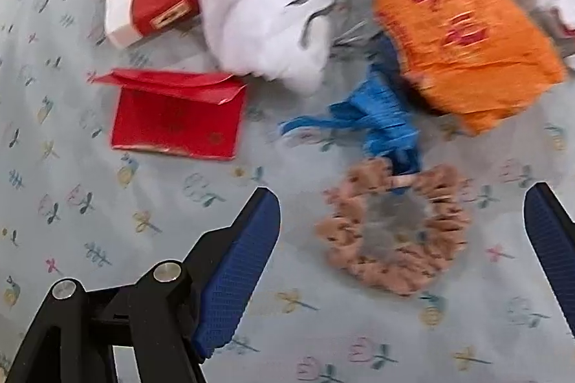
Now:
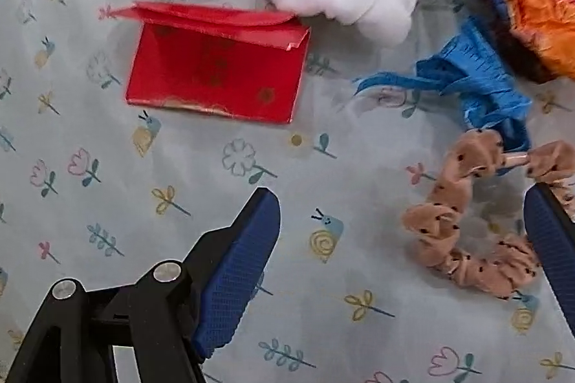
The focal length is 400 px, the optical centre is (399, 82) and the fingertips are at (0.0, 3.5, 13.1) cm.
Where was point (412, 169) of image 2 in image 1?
[329, 192]
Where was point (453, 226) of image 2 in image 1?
[355, 235]
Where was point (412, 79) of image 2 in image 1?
[325, 121]
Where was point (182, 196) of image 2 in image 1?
[155, 218]
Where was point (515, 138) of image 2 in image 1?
[407, 163]
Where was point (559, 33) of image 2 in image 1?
[445, 72]
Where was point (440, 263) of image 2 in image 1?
[347, 266]
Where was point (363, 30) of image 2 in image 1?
[285, 84]
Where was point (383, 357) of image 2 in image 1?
[310, 344]
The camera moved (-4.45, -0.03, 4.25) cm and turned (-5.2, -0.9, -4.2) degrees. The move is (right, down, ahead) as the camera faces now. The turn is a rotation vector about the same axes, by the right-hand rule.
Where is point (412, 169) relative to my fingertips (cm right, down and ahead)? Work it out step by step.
In image 1: (329, 192)
Lens distortion: small
Corrected for the turn = (329, 192) rotated by (5.2, 0.9, 4.2) degrees = (330, 149)
Disparity in x = 330 - 412 = -82 px
Pixels from centre = 330 - 399 = -69 px
Depth = (focal length × move right - pixels from centre × move ahead) / disparity = (400 × (-4.45) - (-69) × 4.25) / (-82) = (-1780 - (-293.25)) / (-82) = -1486.75 / (-82) = 18.1 cm
Right of the camera = (x - centre x) × depth / focal length = (412 - 399) × 18.1 / 400 = 0.6 cm
Down from the camera = (y - centre y) × depth / focal length = (169 - 82) × 18.1 / 400 = 3.9 cm
From the fingertips = (right, down, depth) - fingertips = (0.6, 3.9, 18.1) - (0.0, 3.5, 13.1) = (0.6, 0.4, 5.0) cm
Between the fingers? no
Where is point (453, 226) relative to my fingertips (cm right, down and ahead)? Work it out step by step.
In image 1: (355, 235)
Lens distortion: small
Corrected for the turn = (355, 235) rotated by (5.2, 0.9, 4.2) degrees = (353, 191)
Disparity in x = 353 - 453 = -100 px
Pixels from centre = 353 - 399 = -46 px
Depth = (focal length × move right - pixels from centre × move ahead) / disparity = (400 × (-4.45) - (-46) × 4.25) / (-100) = (-1780 - (-195.5)) / (-100) = -1584.5 / (-100) = 15.8 cm
Right of the camera ≈ 2.3 cm
Down from the camera ≈ 6.0 cm
From the fingertips = (right, down, depth) - fingertips = (2.3, 6.0, 15.8) - (0.0, 3.5, 13.1) = (2.3, 2.5, 2.7) cm
Between the fingers? no
